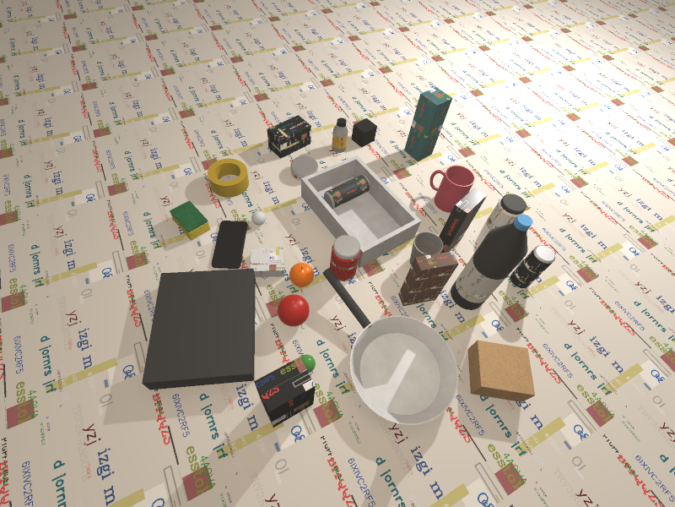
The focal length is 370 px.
- how far away is the can @ column 303, row 166 from the camera in this shot
No need to be exact.
- 46 inches
- Depth comparison between the bottle @ column 340, row 136 and the cup @ column 425, row 245: which is farther?
- the bottle
- From this vantage point, how far off is the box @ column 427, row 123? No need to be exact.
- 45 inches
- I want to know how far the box @ column 427, row 123 is from the bottle @ column 340, row 136. No need to be exact.
- 11 inches
- What's the camera depth reading for the spot at column 421, row 128? No need to be exact.
- 46 inches
- What is the true 3D distance from the spot at column 421, row 128 to the spot at column 63, row 81? No need to be exact.
- 51 inches
